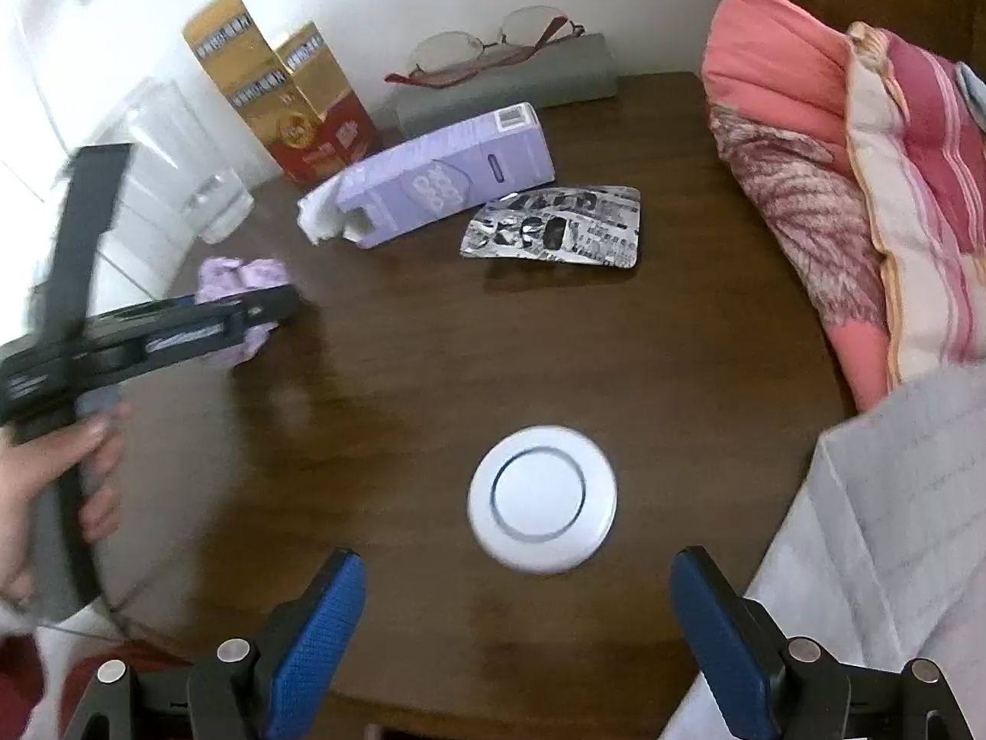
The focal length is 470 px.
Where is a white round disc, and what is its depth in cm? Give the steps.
Pixel: (543, 492)
Endpoints: (468, 499), (616, 499)
Apparent size = 616 - 468 = 148 px
Actual size ~ 4.9 cm
Depth = focal length * actual size / apparent size = 470 * 4.9 / 148 = 15.6 cm
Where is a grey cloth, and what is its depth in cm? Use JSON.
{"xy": [895, 547], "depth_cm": 10.3}
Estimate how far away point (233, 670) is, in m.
0.06
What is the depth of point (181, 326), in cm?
15.3
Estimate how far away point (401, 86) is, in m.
0.29
